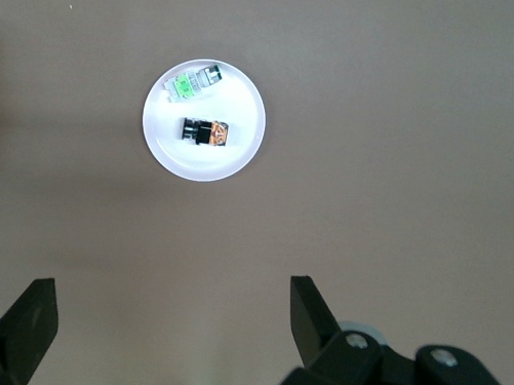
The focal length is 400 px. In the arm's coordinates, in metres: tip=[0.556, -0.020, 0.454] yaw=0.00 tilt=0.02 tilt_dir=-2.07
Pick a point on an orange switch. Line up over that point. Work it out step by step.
Orange switch: pixel (203, 131)
Going straight down, the gripper lands at: (192, 139)
Offset right in the picture ≈ 0.016 m
Offset up in the picture ≈ 0.013 m
Picture right, in the arm's axes = (cos(yaw), sin(yaw)) = (cos(0.00), sin(0.00)) = (1.000, 0.000)
Picture up, in the arm's axes = (-sin(yaw), cos(yaw)) = (0.000, 1.000)
Move = offset right × picture right + offset up × picture up = 0.016 × (1.000, 0.000) + 0.013 × (0.000, 1.000) = (0.016, 0.013) m
Goal = tip + move = (0.556, -0.020) + (0.016, 0.013) = (0.572, -0.007) m
Length of the move = √(0.016² + 0.013²) = 0.021 m
Already lined up (within 0.02 m)? 0.021 ≥ 0.02, so no
